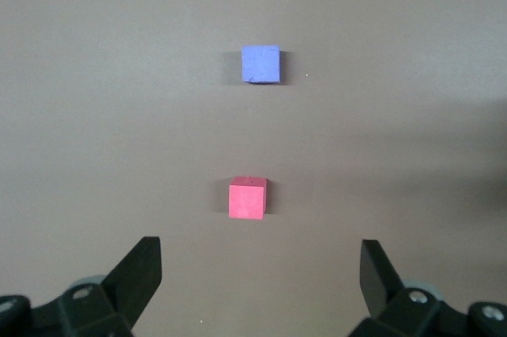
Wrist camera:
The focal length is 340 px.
If you swept your eyes up from the bottom edge of the picture, which of the purple-blue cube at [260, 59] or the red-pink cube at [247, 190] would you come to first?
The red-pink cube

Would a line sliding down from the top of the photo reach the red-pink cube at [247, 190] before the purple-blue cube at [260, 59]?
No

